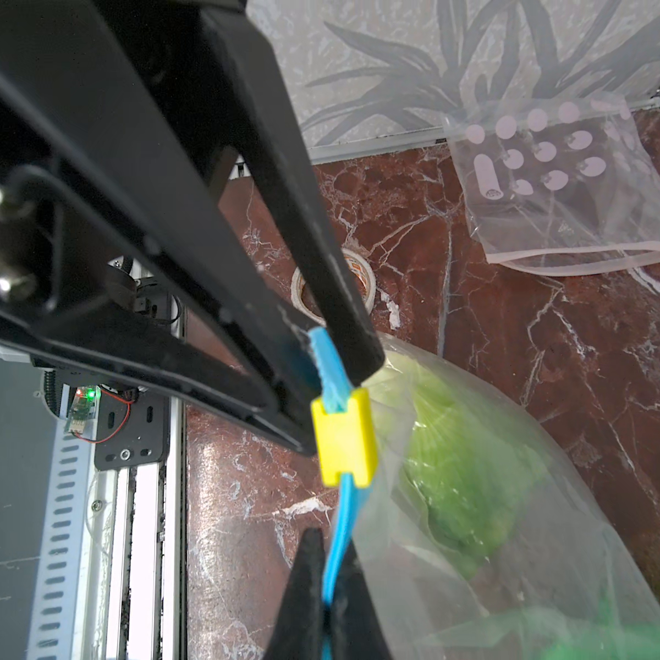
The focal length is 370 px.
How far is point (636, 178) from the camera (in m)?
0.429
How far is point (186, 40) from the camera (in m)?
0.081
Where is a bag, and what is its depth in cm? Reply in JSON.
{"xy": [571, 207], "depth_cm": 42.8}
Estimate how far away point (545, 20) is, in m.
0.464
